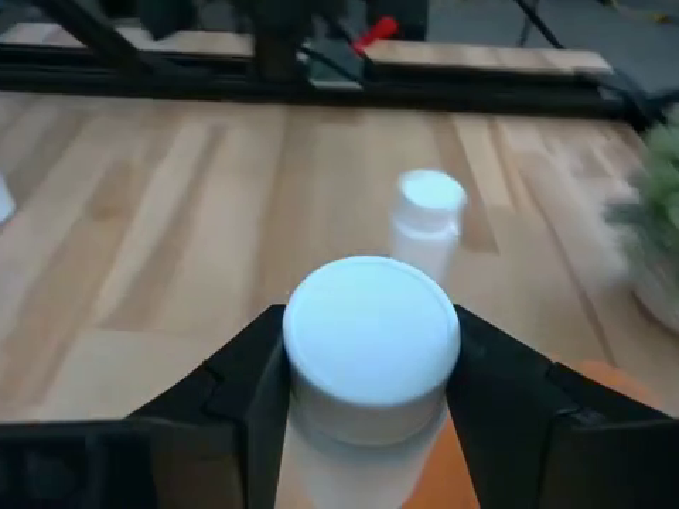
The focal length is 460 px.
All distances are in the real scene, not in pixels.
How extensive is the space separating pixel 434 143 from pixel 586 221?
149 millimetres

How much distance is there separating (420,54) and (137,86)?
13.35 inches

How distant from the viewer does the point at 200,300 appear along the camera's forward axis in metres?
0.288

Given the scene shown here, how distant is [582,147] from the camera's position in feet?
1.461

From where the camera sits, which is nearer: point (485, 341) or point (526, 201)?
point (485, 341)

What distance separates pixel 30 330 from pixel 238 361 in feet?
0.826

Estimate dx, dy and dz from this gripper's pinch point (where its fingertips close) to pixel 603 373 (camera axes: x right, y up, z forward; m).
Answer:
(0.101, -0.031, 0.082)

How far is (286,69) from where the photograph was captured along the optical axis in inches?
18.02

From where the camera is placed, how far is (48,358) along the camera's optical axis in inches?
9.93

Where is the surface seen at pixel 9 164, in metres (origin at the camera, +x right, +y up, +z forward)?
(-0.277, 0.075, 0.375)

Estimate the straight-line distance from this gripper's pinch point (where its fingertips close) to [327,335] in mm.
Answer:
19

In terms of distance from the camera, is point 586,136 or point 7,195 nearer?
point 7,195

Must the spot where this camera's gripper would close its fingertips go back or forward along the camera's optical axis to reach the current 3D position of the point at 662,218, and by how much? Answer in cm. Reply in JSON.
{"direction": "forward", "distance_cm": 13.3}

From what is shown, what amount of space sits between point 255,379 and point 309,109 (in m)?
0.434

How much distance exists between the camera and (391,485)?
0.112 m

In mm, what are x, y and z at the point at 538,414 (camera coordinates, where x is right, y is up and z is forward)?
(28, -23, 66)

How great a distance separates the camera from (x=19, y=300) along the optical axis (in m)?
0.278

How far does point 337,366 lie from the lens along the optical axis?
0.295ft

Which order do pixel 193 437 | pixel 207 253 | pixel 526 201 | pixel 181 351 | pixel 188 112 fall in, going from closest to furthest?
pixel 193 437, pixel 181 351, pixel 207 253, pixel 526 201, pixel 188 112

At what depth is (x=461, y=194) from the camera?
26.3 cm

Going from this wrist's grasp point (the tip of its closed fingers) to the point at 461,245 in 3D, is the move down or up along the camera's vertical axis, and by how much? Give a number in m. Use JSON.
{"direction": "up", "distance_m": 0.025}

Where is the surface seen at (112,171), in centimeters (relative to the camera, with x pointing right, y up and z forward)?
(-18.9, 6.9, 37.8)

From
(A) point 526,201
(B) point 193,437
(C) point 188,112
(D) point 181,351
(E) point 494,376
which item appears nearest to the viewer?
(B) point 193,437

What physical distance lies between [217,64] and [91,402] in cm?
37.6

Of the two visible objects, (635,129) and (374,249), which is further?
(635,129)

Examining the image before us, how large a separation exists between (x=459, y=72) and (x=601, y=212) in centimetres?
23.3

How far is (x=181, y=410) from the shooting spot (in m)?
0.060
